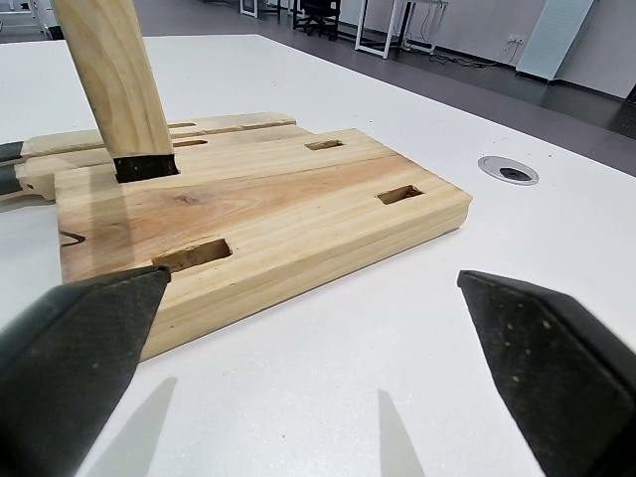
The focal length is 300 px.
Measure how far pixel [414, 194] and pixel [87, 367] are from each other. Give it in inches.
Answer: 7.8 in
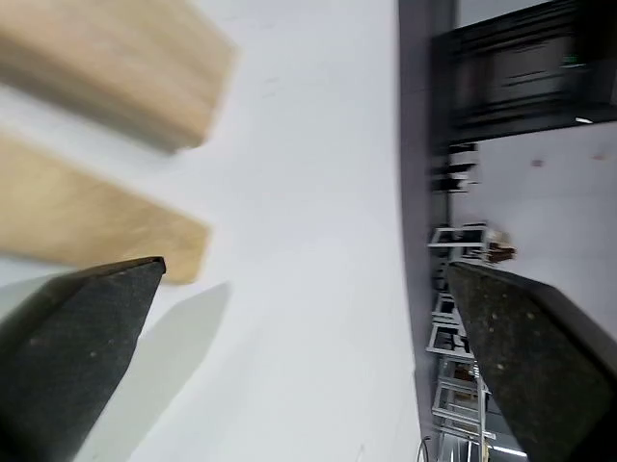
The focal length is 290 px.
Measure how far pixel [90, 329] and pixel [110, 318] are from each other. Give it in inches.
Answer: 0.3 in
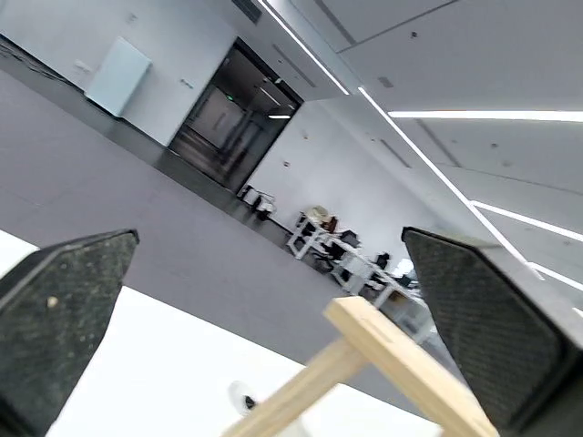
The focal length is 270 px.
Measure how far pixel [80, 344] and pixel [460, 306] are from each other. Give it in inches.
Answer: 3.8 in
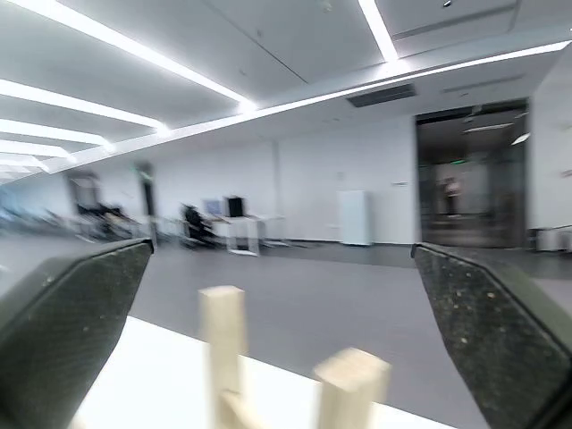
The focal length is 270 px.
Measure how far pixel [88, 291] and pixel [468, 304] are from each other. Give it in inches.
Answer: 3.7 in
